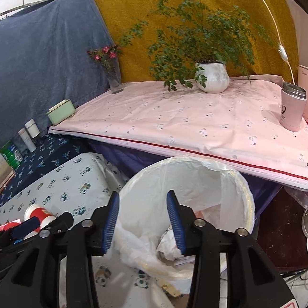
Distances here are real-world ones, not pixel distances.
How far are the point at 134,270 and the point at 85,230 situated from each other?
0.558ft

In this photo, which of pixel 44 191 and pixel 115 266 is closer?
pixel 115 266

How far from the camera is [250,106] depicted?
420 millimetres

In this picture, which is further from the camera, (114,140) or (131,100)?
(131,100)

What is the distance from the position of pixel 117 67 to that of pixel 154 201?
1067mm

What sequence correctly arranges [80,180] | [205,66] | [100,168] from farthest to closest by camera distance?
[205,66] > [100,168] > [80,180]

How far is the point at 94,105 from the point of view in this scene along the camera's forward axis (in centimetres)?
88.4

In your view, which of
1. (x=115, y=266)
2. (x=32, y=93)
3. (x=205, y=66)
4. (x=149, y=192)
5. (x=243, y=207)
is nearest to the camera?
(x=115, y=266)

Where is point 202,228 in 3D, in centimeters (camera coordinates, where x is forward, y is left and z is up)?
(7.2, -2.8, -4.1)

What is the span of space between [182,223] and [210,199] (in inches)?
11.77

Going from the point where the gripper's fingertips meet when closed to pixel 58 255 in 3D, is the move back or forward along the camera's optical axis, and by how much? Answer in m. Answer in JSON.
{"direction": "back", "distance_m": 0.072}

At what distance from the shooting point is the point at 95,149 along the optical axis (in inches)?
34.66

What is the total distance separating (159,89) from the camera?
0.771 m

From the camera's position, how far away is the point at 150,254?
18.0 centimetres

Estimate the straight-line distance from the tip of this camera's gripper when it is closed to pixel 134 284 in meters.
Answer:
0.150

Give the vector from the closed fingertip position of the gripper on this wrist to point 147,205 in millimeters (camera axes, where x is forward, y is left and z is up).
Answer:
(222, 8, -87)

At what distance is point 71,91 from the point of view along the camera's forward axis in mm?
949

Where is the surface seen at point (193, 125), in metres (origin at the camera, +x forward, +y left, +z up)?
(0.389, -0.109, 0.079)

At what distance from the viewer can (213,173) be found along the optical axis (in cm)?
29.6

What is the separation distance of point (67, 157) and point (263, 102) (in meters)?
1.009

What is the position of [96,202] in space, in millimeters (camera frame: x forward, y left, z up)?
(298, 129, -107)

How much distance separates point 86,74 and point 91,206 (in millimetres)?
1109

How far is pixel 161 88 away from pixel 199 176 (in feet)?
2.075

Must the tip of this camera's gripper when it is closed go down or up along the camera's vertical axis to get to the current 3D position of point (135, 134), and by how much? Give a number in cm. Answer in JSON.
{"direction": "up", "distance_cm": 9.7}

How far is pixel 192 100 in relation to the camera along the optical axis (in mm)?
540

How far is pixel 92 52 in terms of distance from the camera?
876 millimetres

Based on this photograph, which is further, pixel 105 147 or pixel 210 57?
pixel 105 147
